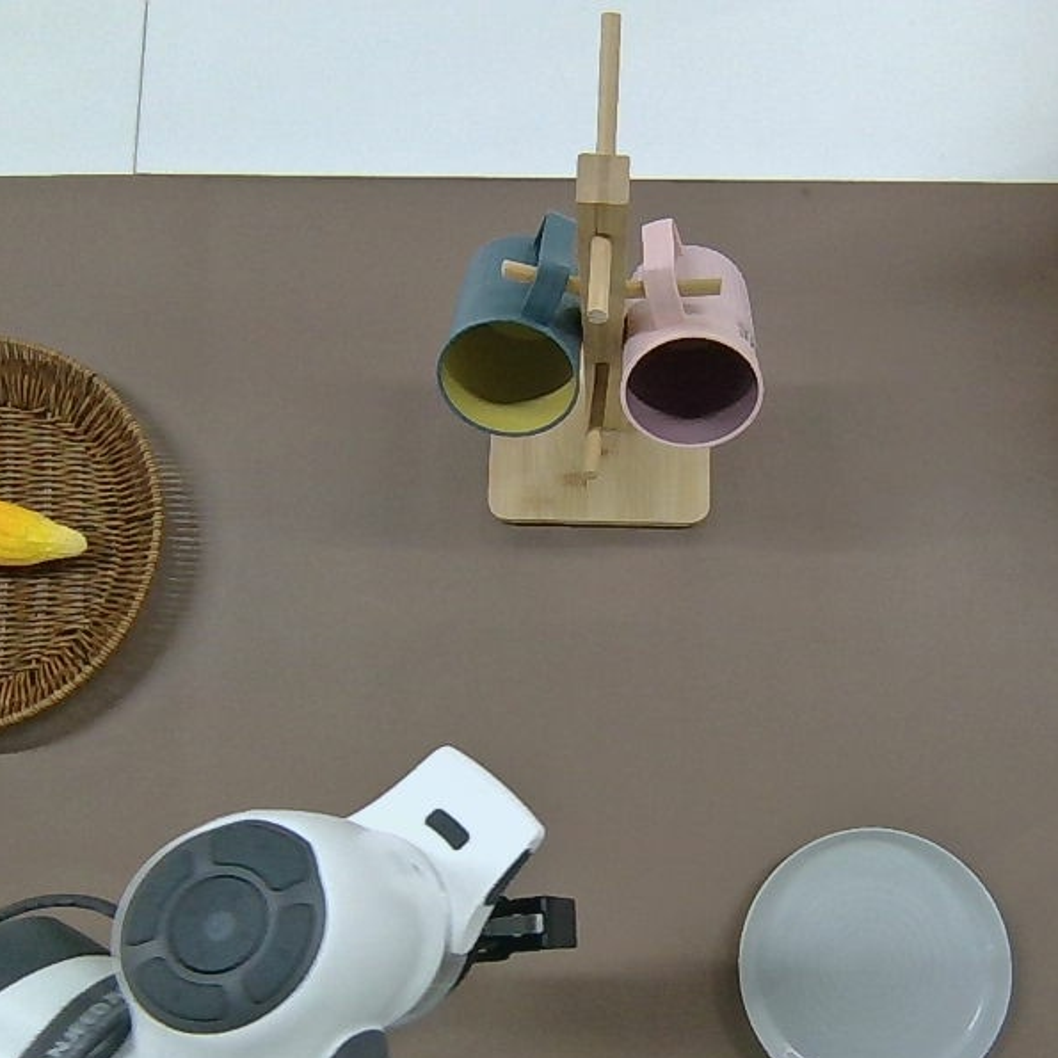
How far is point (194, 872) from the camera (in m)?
0.409
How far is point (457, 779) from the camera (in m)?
0.562
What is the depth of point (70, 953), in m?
0.468
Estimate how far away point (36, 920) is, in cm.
47.6
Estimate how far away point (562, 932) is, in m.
0.659
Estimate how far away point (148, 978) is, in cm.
39.6
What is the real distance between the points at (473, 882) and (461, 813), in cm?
3.2
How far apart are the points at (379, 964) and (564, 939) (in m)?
0.232
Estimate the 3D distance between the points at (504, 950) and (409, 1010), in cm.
15.4
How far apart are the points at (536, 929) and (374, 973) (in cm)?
20.3
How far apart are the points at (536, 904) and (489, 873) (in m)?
0.097
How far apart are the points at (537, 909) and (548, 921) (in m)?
0.010
